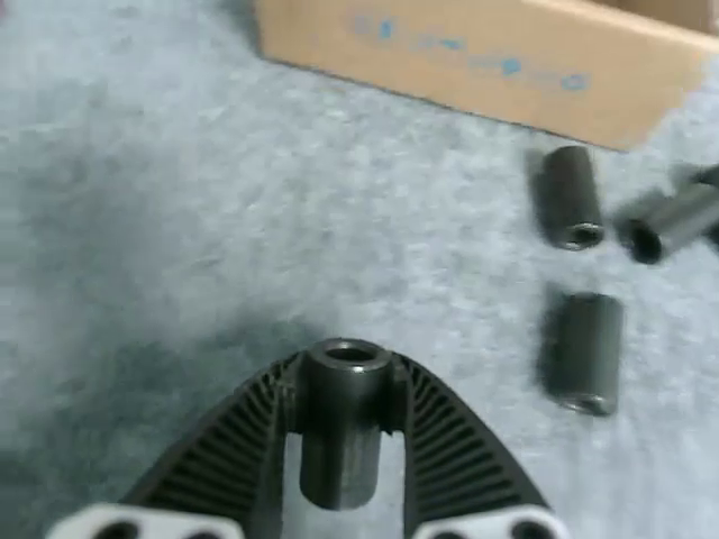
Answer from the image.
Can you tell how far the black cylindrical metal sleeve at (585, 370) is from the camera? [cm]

14.8 cm

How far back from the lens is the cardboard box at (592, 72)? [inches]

6.7 in

